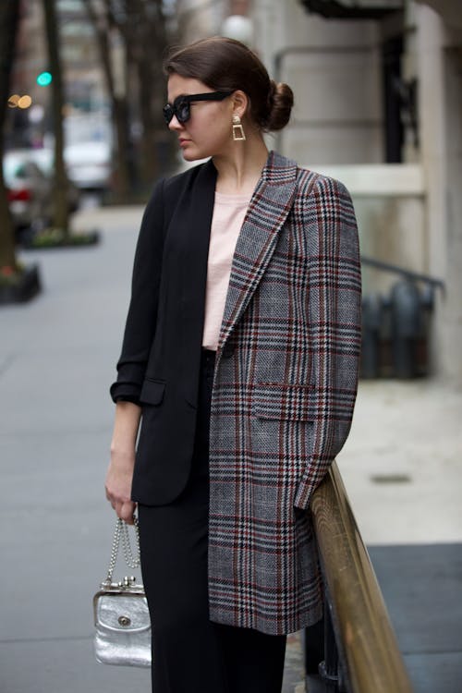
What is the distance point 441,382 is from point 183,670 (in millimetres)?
6550

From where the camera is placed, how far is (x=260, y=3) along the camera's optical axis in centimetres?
1780

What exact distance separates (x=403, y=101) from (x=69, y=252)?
34.3ft

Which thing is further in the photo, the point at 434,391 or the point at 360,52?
the point at 360,52

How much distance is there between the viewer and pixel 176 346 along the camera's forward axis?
106 inches

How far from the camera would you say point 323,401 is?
2.55 metres

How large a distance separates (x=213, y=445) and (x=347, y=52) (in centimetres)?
1165

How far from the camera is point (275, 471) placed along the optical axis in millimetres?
2584

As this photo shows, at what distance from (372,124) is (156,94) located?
33838 millimetres

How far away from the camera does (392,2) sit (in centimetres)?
1141

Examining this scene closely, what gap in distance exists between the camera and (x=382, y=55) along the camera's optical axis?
13164mm

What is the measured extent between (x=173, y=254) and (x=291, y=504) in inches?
24.4

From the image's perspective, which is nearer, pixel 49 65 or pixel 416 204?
pixel 416 204

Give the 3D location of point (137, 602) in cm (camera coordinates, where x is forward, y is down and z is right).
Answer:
(295, 63, -23)

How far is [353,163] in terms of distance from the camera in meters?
14.0

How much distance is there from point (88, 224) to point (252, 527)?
24318mm

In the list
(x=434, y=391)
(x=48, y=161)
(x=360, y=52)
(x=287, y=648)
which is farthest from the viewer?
(x=48, y=161)

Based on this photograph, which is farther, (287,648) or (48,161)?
(48,161)

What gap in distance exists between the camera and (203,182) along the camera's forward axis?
9.05ft

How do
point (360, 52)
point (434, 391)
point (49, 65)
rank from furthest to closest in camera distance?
point (49, 65), point (360, 52), point (434, 391)

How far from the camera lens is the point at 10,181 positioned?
2456 centimetres

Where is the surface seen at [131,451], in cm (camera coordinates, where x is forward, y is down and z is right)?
(280, 25, -23)

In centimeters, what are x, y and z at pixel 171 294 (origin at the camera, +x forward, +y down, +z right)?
(270, -12, -13)
